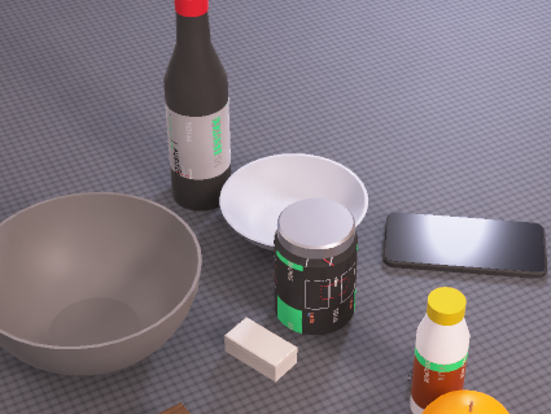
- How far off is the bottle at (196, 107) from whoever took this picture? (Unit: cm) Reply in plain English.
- Depth: 115.3 centimetres.
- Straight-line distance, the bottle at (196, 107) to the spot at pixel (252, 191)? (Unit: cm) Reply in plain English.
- Around 12.4 centimetres, point to point.
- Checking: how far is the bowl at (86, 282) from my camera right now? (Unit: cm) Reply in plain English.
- Depth: 114.3 centimetres.
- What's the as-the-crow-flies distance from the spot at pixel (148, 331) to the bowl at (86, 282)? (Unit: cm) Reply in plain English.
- Somewhere around 16.4 centimetres.
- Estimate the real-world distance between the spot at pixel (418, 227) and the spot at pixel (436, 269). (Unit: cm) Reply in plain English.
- My estimate is 5.6 centimetres.
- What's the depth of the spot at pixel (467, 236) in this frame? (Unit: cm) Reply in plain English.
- 118.9 centimetres from the camera.
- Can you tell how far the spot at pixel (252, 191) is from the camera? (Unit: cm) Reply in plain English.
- Somewhere near 123.6 centimetres.
